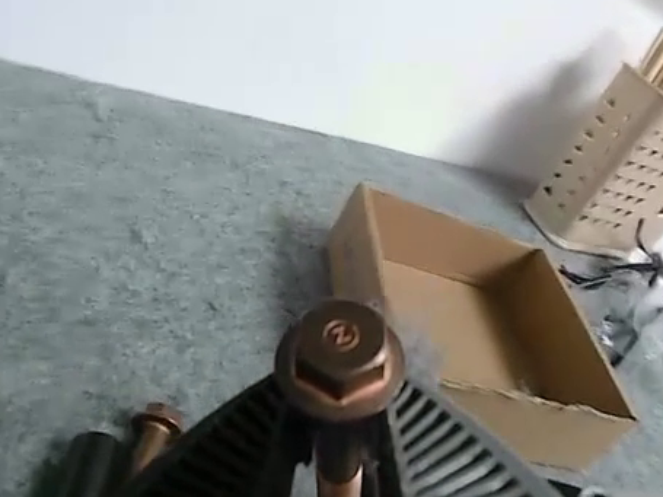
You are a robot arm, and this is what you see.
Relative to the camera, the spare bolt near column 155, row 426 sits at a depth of 0.257 metres.
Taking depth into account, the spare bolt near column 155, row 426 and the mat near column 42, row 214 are 0.140 metres apart.
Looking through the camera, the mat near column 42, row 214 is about 0.337 metres away.
